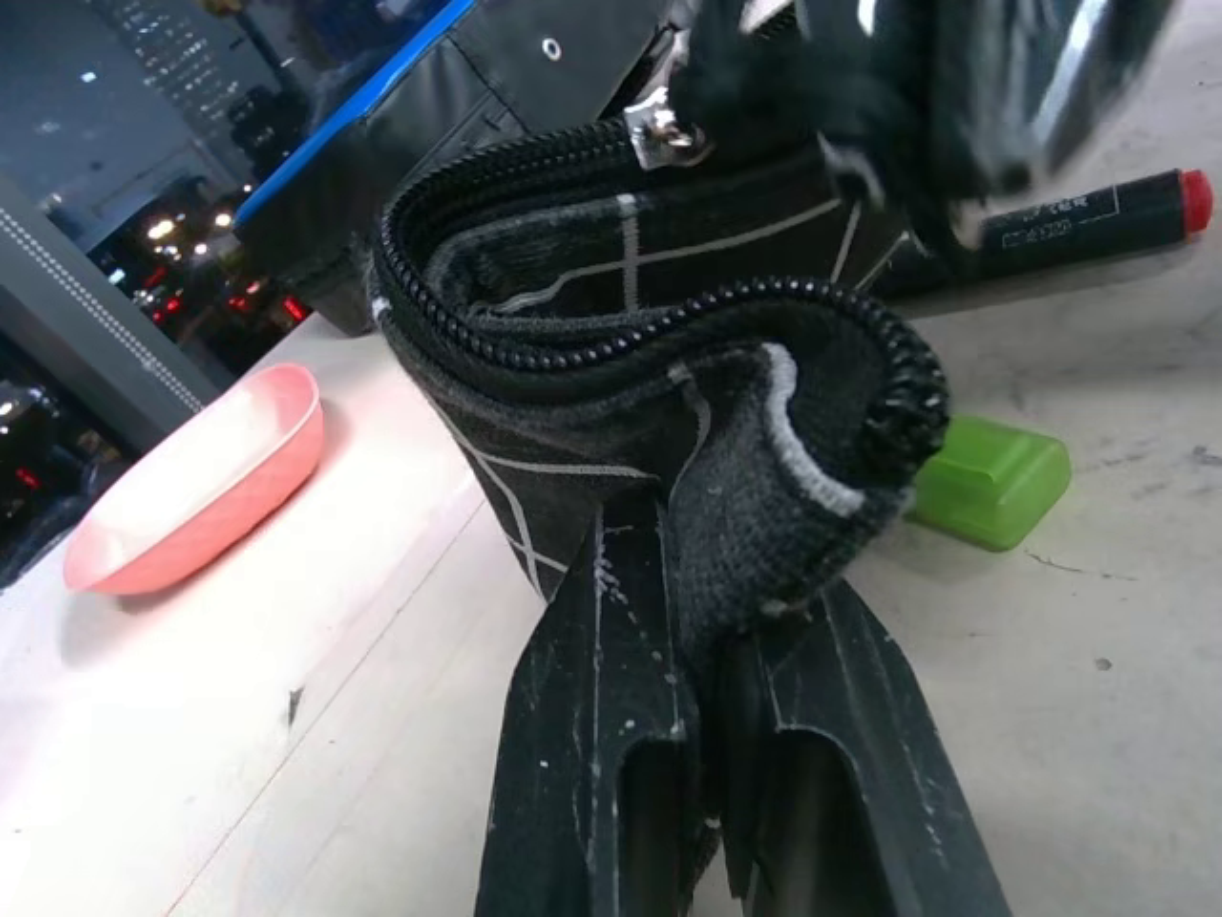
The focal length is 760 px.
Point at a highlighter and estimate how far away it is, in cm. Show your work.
Pixel: (986, 486)
Endpoints: (969, 541), (1013, 429)
Apparent size = √((1013 − 969)² + (541 − 429)²) = 120 px
Physical size ≈ 2.6 cm
Distance = focal length × physical size ÷ apparent size = 760 × 2.6 ÷ 120 = 16.5 cm
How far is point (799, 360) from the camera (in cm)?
6.6
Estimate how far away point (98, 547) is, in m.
0.370
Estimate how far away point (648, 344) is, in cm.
7.2
